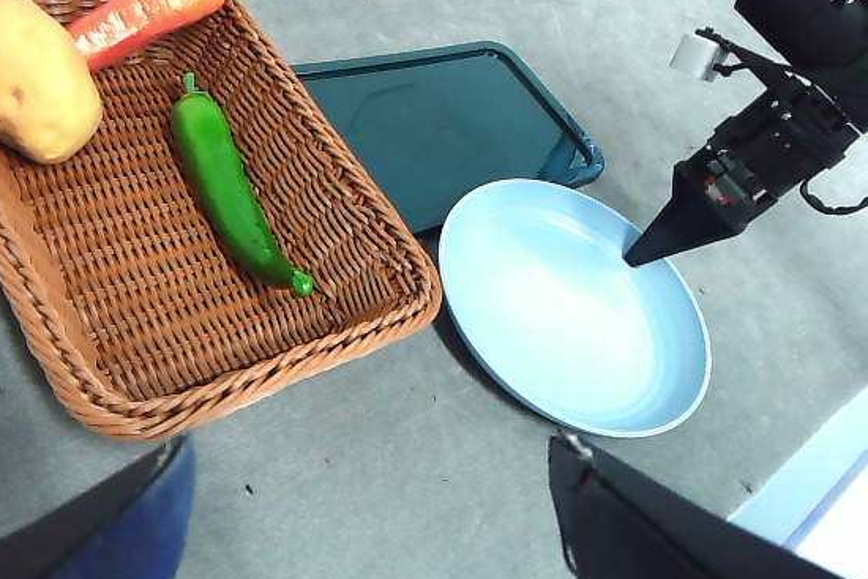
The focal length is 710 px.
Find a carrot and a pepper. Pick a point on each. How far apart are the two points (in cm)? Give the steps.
Carrot: pixel (149, 7), depth ≈ 41.0 cm
Pepper: pixel (234, 186), depth ≈ 39.3 cm
Offset in the image plane ≈ 11.7 cm
Depth offset = 41.0 - 39.3 = 1.7 cm
Total distance = √(offset in the image plane² + depth offset²) = √(11.7² + 1.7²) = 11.8 cm
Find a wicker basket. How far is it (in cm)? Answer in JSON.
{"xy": [46, 327], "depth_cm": 28.7}
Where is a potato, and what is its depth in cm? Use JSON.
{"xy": [14, 70], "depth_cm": 34.6}
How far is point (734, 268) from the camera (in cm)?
58.9
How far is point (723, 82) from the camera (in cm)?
77.2
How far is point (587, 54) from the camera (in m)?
0.701
